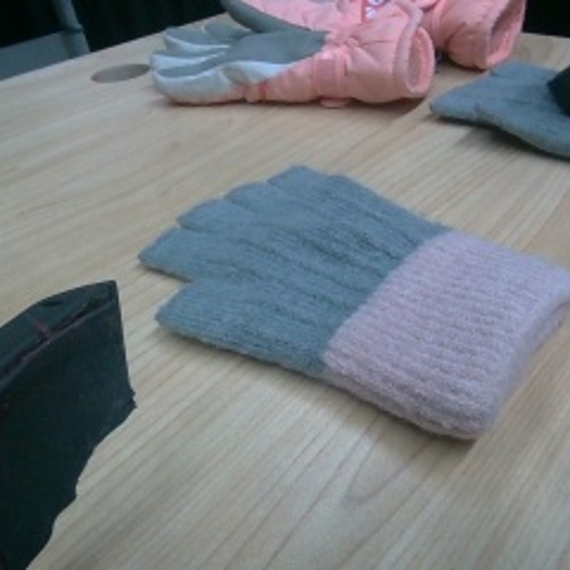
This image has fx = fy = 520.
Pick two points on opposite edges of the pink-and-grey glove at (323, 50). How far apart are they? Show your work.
Physical size ≈ 20.2 cm
Opposite edges: (155, 53), (430, 49)
Size in the image = sqrt((430 - 155)^2 + (53 - 49)^2) = 275 px
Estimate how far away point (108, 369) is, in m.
0.088
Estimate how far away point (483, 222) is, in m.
0.228
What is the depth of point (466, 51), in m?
0.364
